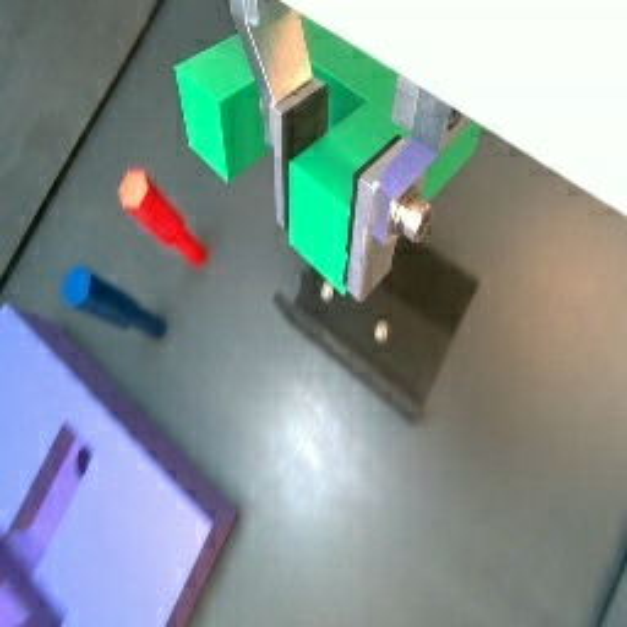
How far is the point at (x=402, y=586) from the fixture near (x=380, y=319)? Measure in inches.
The distance of the point at (x=402, y=586) from the fixture near (x=380, y=319) is about 5.9 in.
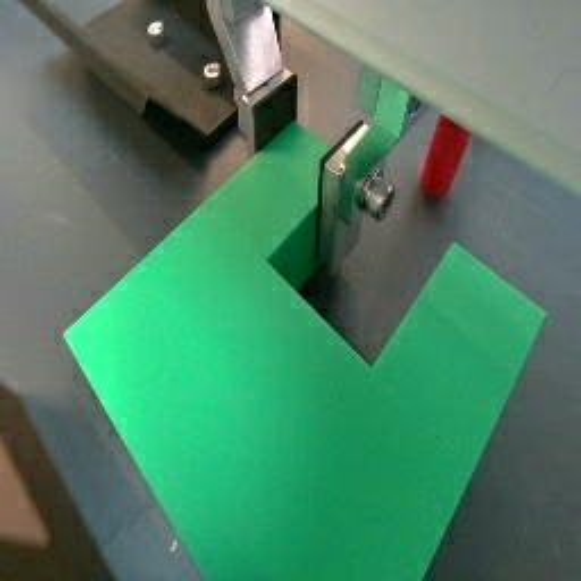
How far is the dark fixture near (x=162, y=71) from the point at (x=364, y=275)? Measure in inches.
The distance of the dark fixture near (x=162, y=71) from the point at (x=364, y=275) is about 5.8 in.
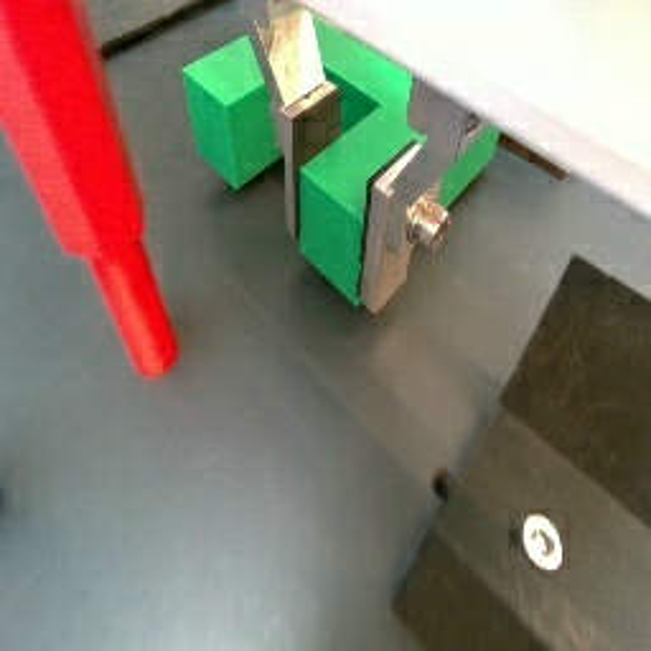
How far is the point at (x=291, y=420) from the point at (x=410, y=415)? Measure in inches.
The distance of the point at (x=291, y=420) from the point at (x=410, y=415) is about 1.5 in.
